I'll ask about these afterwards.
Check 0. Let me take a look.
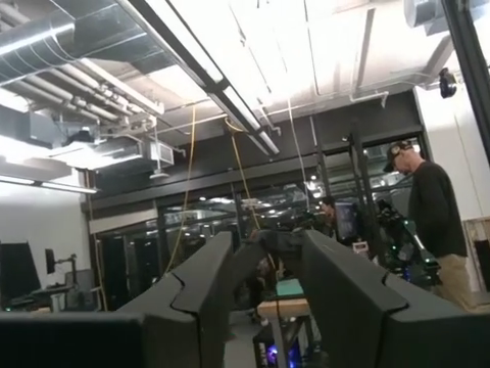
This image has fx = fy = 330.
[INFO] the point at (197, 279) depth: 0.07 m
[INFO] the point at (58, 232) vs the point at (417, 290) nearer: the point at (417, 290)
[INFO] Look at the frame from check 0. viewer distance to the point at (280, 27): 3.04 m
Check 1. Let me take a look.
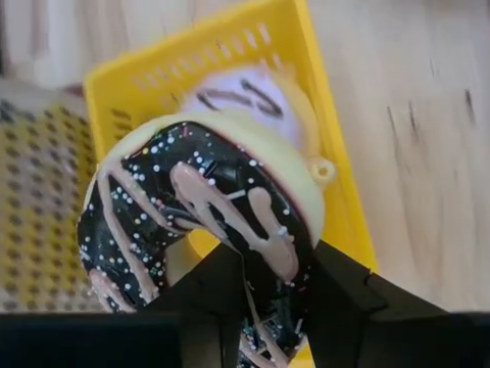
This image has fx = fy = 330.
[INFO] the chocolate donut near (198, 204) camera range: 0.08 m
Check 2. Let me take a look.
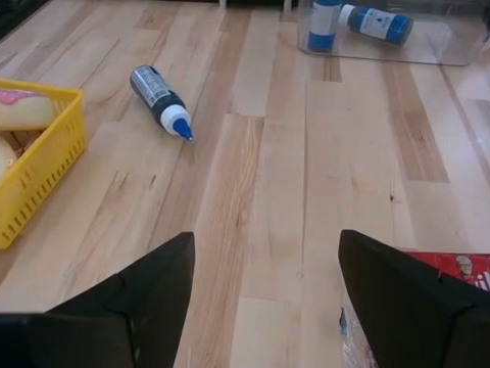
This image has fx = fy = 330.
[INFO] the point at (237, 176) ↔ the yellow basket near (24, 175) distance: 0.17 m
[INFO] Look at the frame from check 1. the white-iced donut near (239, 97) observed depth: 0.15 m
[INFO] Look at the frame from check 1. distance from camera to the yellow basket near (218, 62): 0.16 m
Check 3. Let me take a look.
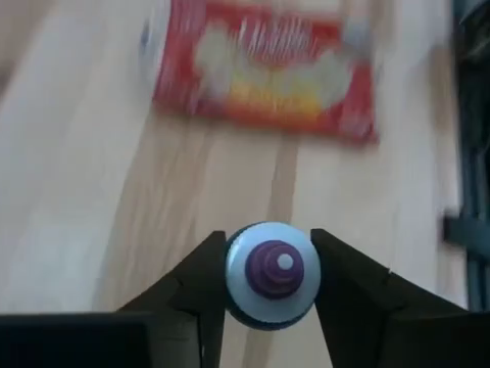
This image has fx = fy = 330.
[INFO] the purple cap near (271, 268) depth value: 0.08 m
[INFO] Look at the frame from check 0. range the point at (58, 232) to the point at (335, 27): 4.41 m
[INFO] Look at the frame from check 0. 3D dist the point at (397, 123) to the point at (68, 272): 5.01 m
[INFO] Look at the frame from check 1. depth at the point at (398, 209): 0.16 m
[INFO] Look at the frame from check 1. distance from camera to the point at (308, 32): 0.12 m
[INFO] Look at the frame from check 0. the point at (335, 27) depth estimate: 3.17 m
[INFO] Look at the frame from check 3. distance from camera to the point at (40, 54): 0.22 m
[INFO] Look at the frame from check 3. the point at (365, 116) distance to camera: 0.24 m
